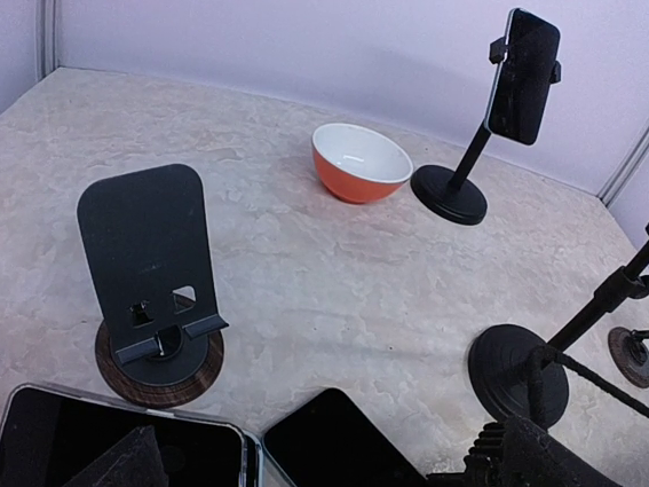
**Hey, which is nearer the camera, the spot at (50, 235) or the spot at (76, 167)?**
the spot at (50, 235)

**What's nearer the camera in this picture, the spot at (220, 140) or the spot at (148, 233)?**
the spot at (148, 233)

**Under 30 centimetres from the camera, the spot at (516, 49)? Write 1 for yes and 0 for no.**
0

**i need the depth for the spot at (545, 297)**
about 43.6 centimetres

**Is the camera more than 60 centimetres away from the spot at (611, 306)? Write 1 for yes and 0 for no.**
0

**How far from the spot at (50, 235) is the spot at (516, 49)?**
about 49.0 centimetres

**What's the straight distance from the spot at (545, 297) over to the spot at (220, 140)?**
about 44.1 centimetres

